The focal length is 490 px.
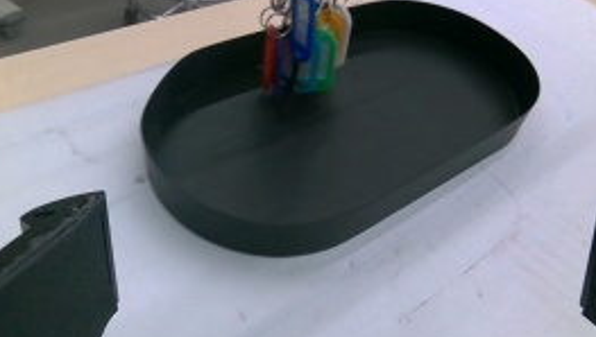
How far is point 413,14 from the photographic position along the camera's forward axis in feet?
1.365

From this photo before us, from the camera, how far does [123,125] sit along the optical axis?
1.011 ft

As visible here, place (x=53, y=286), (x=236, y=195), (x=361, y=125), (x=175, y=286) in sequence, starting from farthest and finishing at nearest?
(x=361, y=125), (x=236, y=195), (x=175, y=286), (x=53, y=286)

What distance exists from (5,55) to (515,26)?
51.45 inches

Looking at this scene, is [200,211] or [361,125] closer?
[200,211]

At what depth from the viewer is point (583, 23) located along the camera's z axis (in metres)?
0.497

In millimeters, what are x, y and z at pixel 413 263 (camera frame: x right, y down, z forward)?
(63, 52, 267)

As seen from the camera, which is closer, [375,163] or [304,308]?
[304,308]

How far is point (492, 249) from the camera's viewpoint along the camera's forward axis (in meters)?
0.282

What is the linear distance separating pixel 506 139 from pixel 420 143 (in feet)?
0.193

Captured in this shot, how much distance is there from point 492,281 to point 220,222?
0.151m

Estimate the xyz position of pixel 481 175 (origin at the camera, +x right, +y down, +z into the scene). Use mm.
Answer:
(121, 5, 324)

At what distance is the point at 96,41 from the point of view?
0.393 m

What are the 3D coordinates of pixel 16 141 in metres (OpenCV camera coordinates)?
(-0.164, -0.016, 0.286)

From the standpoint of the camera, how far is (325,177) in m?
0.301

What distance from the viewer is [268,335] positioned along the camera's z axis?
0.228 metres

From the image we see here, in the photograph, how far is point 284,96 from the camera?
0.347m

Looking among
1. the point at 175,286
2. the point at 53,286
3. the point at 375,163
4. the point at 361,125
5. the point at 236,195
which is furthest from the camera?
the point at 361,125

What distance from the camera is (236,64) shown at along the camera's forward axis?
339 mm

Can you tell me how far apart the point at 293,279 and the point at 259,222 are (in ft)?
0.123

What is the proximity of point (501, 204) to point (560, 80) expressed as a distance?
0.176 metres

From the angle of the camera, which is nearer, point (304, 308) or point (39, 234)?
point (39, 234)
